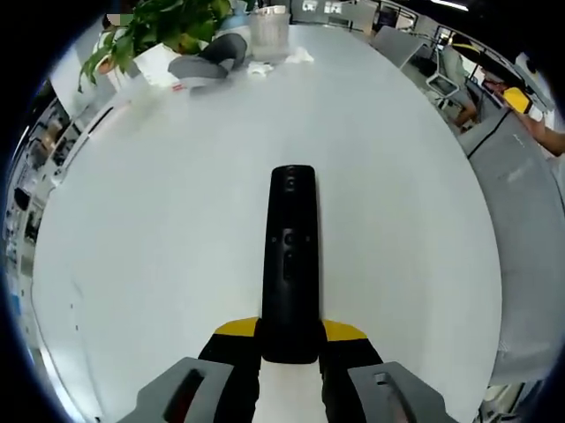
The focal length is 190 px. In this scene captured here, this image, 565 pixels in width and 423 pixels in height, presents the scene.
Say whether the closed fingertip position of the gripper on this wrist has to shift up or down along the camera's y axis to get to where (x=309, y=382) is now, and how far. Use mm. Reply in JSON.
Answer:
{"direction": "down", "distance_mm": 65}

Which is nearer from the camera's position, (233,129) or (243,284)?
(243,284)

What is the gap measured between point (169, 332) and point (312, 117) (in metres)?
0.268

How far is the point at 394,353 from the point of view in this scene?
0.358 feet

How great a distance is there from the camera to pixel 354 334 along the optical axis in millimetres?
82

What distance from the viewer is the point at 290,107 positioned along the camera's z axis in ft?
0.669

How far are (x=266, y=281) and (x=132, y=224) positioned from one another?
16.2cm

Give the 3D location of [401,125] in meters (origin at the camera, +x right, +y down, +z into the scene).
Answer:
(0.155, -0.146, 0.203)

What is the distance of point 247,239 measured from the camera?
14.3 centimetres

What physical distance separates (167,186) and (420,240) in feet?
0.845

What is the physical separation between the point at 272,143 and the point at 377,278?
0.531 ft

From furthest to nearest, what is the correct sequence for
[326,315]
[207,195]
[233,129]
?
[233,129], [207,195], [326,315]

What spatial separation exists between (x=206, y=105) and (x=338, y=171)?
22.1 cm

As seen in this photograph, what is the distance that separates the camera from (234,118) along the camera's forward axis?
0.645 ft

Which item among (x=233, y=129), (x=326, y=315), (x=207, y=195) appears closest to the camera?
(x=326, y=315)

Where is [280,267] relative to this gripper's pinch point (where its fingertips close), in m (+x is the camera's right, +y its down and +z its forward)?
(-0.005, -0.025, -0.009)

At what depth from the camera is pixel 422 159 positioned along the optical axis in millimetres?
181

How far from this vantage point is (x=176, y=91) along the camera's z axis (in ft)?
0.810

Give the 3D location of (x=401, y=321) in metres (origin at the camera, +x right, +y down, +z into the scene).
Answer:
(0.089, 0.076, 0.119)

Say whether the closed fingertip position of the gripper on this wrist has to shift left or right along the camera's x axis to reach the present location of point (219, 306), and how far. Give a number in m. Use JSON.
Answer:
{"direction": "left", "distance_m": 0.052}

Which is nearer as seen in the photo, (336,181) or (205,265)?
(205,265)

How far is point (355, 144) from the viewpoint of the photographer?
0.595 ft

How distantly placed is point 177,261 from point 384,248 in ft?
0.573

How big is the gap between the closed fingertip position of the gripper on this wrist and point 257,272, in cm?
3.0

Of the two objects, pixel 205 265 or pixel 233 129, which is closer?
pixel 205 265

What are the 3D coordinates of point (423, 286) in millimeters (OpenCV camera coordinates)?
(115, 52, 128)

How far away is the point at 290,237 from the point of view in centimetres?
12.1
